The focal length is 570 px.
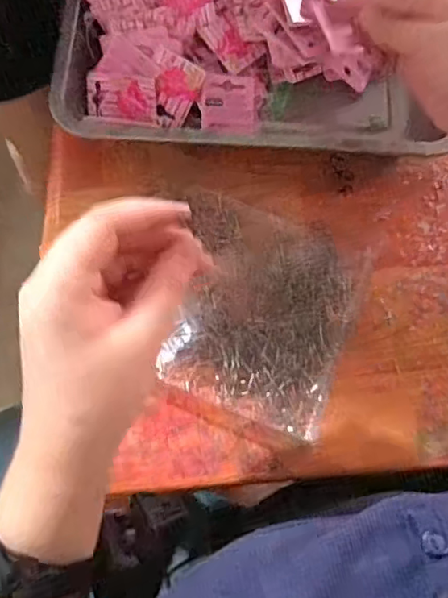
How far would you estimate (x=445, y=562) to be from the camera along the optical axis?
0.740ft

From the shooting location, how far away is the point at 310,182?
0.482 meters

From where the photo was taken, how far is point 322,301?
45.3 centimetres

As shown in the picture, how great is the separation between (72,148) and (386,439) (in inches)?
13.96

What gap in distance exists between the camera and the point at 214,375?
437 millimetres

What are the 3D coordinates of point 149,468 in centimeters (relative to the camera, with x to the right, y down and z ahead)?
(-5.2, 12.2, 42.1)

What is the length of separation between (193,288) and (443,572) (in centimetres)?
27.8

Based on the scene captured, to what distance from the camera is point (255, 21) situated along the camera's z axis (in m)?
0.486

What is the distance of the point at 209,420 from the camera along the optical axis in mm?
431

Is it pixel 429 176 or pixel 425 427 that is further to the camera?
pixel 429 176

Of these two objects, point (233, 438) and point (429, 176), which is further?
point (429, 176)

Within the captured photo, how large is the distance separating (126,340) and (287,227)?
0.775ft

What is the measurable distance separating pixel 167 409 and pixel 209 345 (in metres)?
0.057

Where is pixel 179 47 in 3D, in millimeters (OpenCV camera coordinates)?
(-36, -212, 472)

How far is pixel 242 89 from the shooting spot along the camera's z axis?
48.6 cm

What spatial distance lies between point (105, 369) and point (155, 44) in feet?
1.025

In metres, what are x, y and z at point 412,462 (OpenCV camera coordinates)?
(0.142, 0.121, 0.418)

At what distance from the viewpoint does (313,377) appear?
0.436m

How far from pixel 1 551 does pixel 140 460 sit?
0.146 m

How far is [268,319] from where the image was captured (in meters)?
0.446
